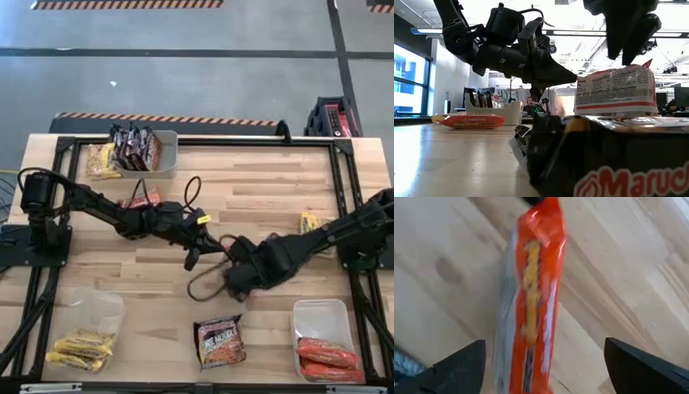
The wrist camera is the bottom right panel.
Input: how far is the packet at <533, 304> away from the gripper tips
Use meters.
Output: Something like 0.026m.
